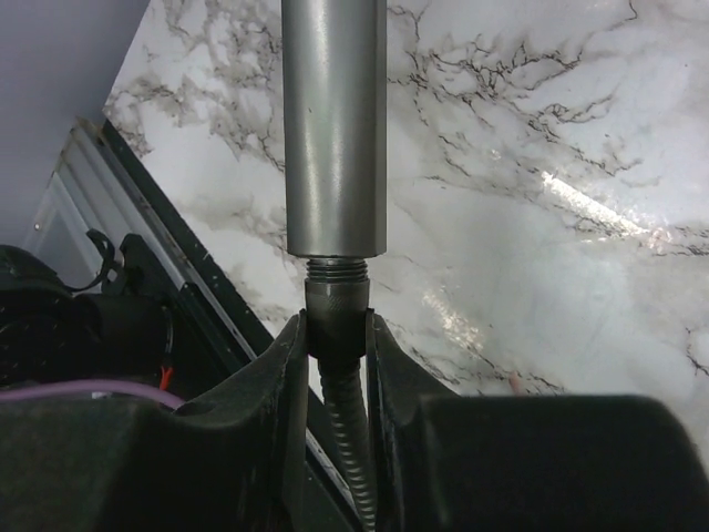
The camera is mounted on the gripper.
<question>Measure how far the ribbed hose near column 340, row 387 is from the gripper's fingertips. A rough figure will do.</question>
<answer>0.02 m.</answer>
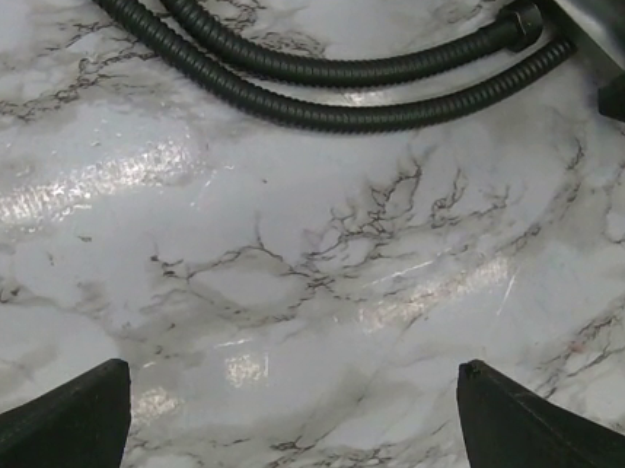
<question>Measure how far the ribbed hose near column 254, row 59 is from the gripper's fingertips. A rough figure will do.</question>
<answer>0.18 m.</answer>
